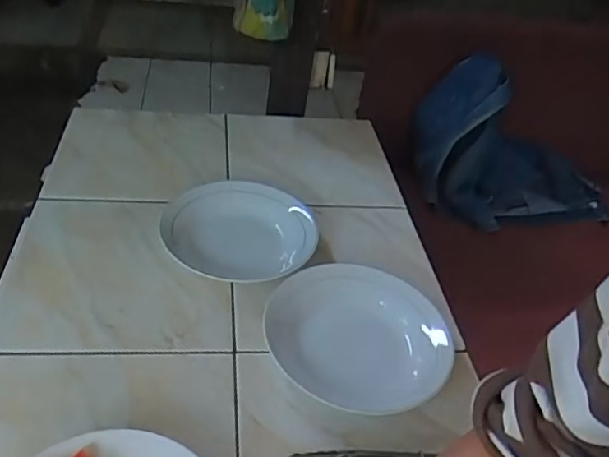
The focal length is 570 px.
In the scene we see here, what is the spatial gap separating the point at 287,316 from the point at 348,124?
524 millimetres

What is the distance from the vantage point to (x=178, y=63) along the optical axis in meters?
2.54

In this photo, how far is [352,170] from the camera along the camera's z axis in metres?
1.03

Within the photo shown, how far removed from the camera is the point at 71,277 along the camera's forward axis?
29.22 inches

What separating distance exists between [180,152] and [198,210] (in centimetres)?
21.2

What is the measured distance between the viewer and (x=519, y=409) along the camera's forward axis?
35.0 centimetres

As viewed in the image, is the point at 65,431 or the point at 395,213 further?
the point at 395,213

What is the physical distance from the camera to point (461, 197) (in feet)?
4.92

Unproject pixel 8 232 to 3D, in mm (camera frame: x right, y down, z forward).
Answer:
(-1000, 12, 1879)

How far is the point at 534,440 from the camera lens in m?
0.34

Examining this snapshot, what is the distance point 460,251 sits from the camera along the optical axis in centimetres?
144.9

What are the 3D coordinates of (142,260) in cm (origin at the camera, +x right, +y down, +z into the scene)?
(-22.5, 4.5, 78.1)

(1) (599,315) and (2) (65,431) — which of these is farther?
(2) (65,431)

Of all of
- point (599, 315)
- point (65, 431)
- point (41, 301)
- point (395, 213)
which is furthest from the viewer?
point (395, 213)

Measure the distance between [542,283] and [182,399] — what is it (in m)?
1.12

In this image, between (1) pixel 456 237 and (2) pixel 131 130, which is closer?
(2) pixel 131 130

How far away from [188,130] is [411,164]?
2.128 feet

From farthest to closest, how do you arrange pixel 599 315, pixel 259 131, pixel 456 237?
pixel 456 237 → pixel 259 131 → pixel 599 315

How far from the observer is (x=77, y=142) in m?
0.99

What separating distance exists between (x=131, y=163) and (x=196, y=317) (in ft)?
1.36

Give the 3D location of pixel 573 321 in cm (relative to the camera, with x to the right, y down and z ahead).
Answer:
(16.8, 5.8, 36.7)

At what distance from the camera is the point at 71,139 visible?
0.98 meters

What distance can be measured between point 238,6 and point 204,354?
2.247 feet
